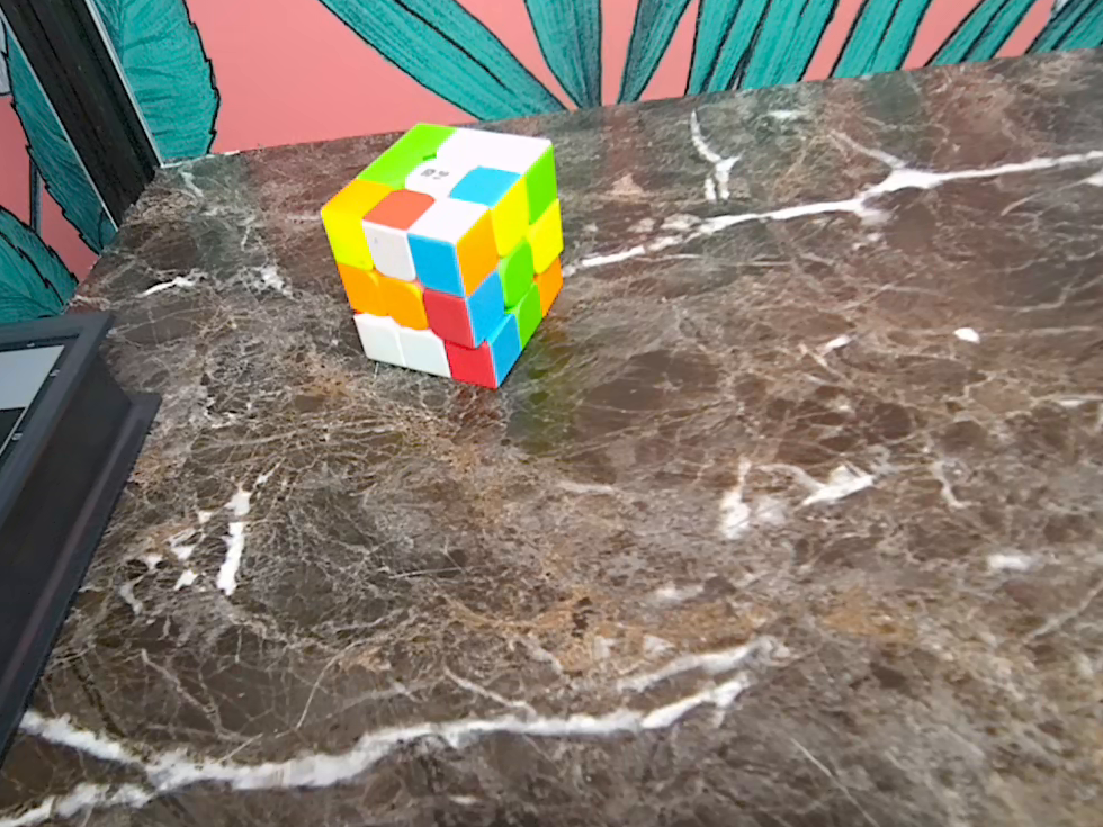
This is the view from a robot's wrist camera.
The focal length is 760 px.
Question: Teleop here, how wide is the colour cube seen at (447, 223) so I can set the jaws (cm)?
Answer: 7.8 centimetres

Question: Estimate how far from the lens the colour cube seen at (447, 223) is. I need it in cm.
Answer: 22.4 centimetres

